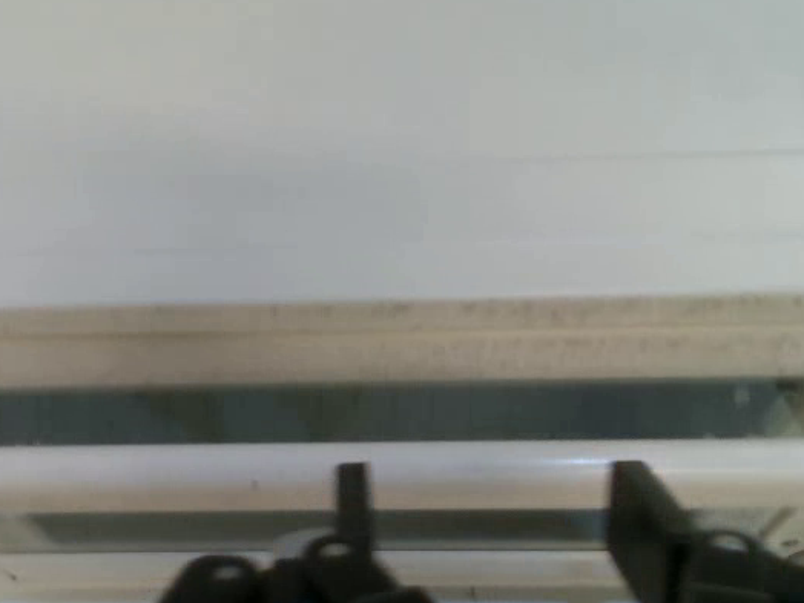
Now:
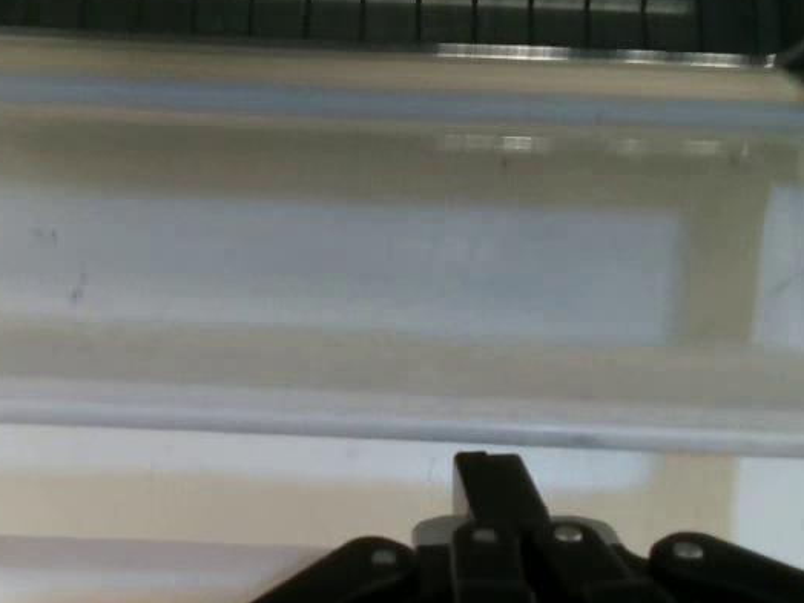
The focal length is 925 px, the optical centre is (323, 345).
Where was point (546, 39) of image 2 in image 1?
[495, 529]
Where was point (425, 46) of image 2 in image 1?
[407, 540]
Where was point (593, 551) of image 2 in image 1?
on the gripper
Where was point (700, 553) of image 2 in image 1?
on the gripper
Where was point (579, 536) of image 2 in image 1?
on the gripper
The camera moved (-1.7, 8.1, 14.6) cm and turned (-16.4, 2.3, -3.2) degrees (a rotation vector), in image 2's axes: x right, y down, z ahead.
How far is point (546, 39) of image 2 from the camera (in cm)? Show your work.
Same point in image 1: (495, 529)
Lens distortion: small
With the camera's turn undone = (495, 529) rotated by (16.4, -2.3, 3.2) degrees = (451, 269)
Disparity in y = 269 - 39 = 230 px
Pixels from centre = 269 - 345 = -76 px
Depth = (focal length * move down - pixels from centre * move ahead) / disparity = (925 * 8.1 - (-76) * 14.6) / 230 = (7492.5 - (-1109.6)) / 230 = 8602.1 / 230 = 37.4 cm
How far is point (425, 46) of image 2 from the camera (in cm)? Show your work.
Same point in image 1: (407, 540)
Lens distortion: small
With the camera's turn undone = (407, 540) rotated by (16.4, -2.3, 3.2) degrees = (365, 275)
Disparity in y = 275 - 46 = 229 px
Pixels from centre = 275 - 345 = -70 px
Depth = (focal length * move down - pixels from centre * move ahead) / disparity = (925 * 8.1 - (-70) * 14.6) / 229 = (7492.5 - (-1022)) / 229 = 8514.5 / 229 = 37.2 cm
